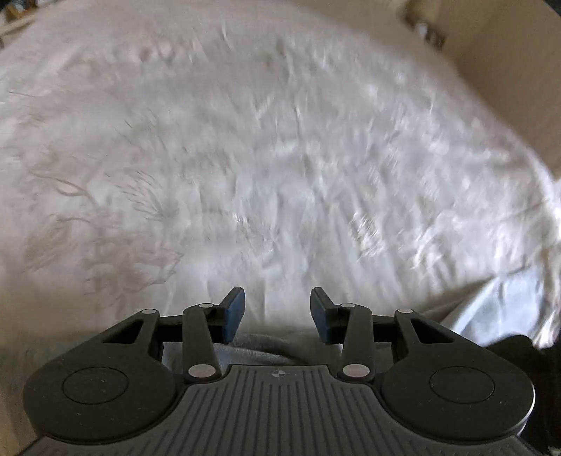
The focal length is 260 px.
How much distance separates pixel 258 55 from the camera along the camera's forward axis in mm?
352

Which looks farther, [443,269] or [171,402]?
[443,269]

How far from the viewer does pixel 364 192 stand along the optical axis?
0.288m

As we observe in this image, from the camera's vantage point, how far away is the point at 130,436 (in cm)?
3.5

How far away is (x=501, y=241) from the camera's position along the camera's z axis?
365 mm

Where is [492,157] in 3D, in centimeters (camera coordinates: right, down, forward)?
(54.5, -20.3, 46.7)

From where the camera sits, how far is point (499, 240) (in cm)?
36.2

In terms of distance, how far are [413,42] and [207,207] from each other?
120.1cm

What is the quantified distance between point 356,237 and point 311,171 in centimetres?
8.5

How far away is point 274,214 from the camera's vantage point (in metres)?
0.240

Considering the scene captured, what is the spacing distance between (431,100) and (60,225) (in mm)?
736

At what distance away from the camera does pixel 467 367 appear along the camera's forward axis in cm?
5.2

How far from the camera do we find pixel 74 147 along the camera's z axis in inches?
7.74

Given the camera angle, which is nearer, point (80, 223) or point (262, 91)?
point (80, 223)

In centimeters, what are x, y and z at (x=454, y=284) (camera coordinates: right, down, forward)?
(22.9, 6.0, 27.5)

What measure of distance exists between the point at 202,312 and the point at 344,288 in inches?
6.43

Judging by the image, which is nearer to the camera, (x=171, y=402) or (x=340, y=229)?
(x=171, y=402)

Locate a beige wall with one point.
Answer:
(508,70)

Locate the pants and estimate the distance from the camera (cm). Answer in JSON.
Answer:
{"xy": [259, 347], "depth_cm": 18.8}
